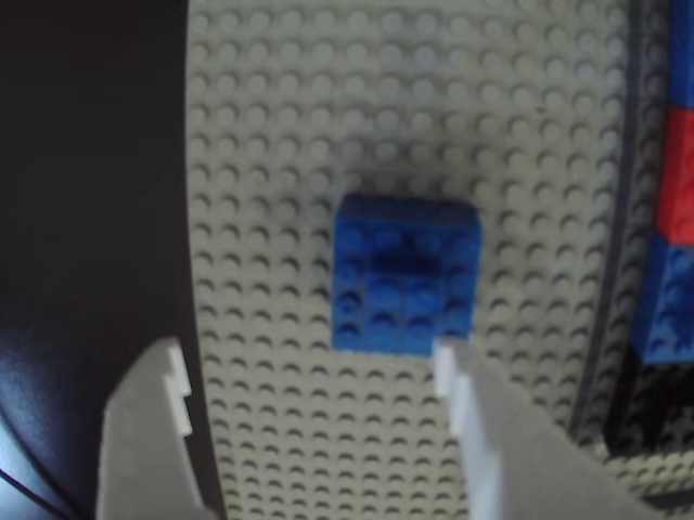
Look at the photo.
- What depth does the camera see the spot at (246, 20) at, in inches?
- 5.4 inches
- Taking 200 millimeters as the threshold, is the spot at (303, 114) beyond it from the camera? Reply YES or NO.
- NO
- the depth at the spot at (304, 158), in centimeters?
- 15.1 centimeters
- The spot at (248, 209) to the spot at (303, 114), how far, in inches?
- 1.7 inches
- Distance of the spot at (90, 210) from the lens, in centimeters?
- 16.2 centimeters
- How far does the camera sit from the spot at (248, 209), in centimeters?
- 15.8 centimeters
